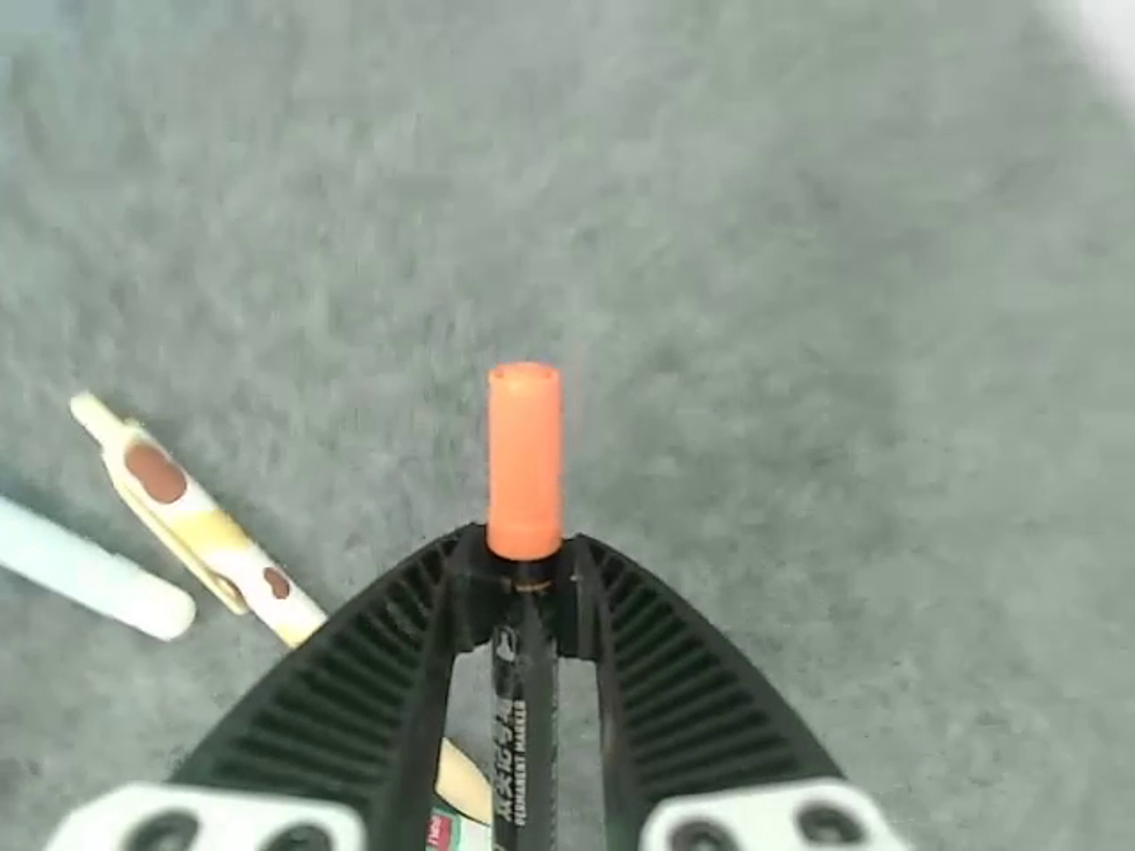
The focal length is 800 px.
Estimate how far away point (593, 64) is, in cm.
21.9
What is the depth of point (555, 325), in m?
0.223
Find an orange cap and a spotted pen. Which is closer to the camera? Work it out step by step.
Orange cap: at (525, 458), depth: about 12.2 cm
Spotted pen: at (197, 525), depth: about 19.8 cm
Comparison: 12.2 < 19.8
Answer: orange cap
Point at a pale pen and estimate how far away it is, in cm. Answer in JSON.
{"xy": [89, 569], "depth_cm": 19.1}
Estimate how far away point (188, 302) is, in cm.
19.7
